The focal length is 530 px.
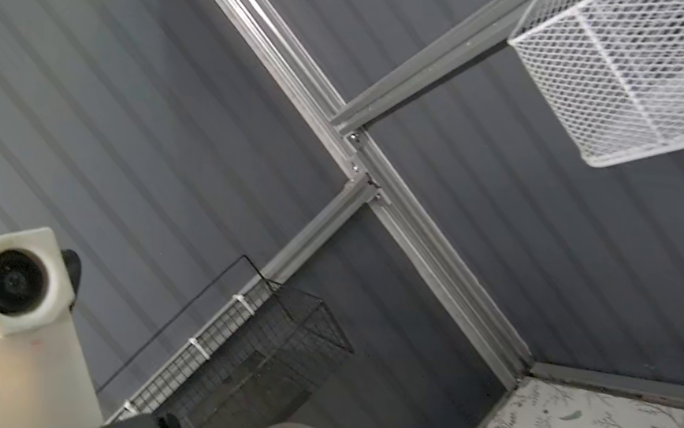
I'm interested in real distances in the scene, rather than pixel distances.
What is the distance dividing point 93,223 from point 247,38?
13.68 inches

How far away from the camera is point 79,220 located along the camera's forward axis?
2.221ft

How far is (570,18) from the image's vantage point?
0.392m

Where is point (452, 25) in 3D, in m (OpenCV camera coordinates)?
(0.104, -0.181, 0.632)

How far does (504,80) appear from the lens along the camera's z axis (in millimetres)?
639

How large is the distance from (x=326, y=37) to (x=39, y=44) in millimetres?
399

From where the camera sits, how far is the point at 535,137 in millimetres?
658

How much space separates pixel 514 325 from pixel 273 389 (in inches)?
16.94

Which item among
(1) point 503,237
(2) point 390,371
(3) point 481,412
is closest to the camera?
(1) point 503,237

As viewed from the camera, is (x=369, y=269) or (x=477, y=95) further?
(x=369, y=269)

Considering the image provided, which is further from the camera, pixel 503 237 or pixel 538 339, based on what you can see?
pixel 538 339

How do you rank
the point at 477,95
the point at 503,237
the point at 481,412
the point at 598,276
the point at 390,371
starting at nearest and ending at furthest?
the point at 477,95 < the point at 598,276 < the point at 503,237 < the point at 390,371 < the point at 481,412

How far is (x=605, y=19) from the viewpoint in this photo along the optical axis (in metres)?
0.377

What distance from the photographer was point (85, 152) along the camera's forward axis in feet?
2.273

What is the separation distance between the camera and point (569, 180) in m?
0.665

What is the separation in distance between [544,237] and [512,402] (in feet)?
0.830

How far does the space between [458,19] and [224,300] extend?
1.418ft

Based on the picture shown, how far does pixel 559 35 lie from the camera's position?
0.406 m

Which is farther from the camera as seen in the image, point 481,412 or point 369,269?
point 481,412

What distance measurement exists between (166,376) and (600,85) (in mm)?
567

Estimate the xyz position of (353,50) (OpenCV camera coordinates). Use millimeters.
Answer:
(4, -198, 757)

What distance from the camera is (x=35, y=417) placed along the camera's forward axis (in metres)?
0.161

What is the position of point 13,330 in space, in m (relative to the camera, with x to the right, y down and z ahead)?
(-0.108, 0.036, 0.153)
